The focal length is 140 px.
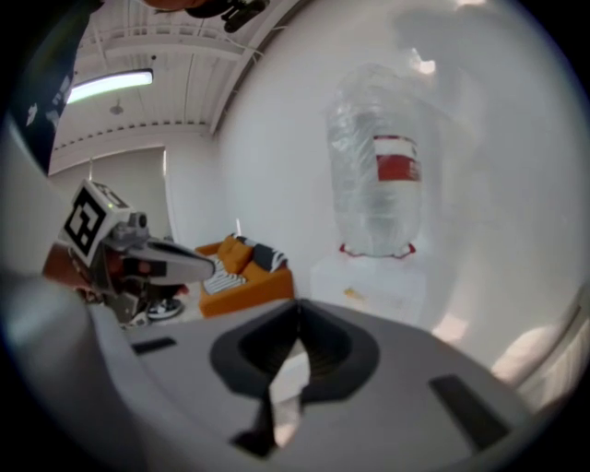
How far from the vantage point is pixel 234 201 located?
1.868m

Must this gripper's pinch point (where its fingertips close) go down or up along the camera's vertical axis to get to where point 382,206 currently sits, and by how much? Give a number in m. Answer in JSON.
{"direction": "up", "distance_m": 0.105}

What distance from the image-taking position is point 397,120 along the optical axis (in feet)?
0.689

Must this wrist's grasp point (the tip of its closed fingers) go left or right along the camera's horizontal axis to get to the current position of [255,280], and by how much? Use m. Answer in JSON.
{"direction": "left", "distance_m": 0.309}

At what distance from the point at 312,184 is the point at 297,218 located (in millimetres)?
249

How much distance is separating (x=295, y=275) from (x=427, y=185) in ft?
3.122

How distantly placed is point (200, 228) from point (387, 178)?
115.05 inches

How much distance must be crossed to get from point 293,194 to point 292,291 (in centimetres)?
78.0

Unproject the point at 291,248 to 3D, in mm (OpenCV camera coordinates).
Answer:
(-70, 123, 988)

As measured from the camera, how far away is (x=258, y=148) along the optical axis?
108.4 cm

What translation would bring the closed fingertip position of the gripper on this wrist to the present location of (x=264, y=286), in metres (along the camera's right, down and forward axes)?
(-0.254, 0.331, 0.804)

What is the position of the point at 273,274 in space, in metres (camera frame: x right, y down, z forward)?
(-0.209, 0.319, 0.990)

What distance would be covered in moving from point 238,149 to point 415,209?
6.071 feet

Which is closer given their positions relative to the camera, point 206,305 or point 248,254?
point 206,305

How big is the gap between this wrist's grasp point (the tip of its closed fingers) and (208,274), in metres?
0.115

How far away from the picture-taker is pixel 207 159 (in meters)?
2.238

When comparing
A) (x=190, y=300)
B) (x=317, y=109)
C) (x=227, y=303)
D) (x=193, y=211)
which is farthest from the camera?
(x=193, y=211)

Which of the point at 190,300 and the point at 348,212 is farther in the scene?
the point at 190,300

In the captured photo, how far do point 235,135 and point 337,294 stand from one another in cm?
205.3

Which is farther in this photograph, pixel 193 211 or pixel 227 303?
pixel 193 211

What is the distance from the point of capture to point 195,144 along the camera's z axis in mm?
2055

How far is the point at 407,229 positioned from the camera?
0.893 ft

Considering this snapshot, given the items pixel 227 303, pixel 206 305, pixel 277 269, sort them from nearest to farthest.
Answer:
pixel 206 305 < pixel 227 303 < pixel 277 269

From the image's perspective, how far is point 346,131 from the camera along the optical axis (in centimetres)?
27.6

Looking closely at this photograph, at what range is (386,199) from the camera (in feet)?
0.845

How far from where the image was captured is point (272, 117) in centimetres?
86.3

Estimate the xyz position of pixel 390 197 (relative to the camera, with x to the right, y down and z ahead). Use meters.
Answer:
(0.184, -0.070, 0.253)
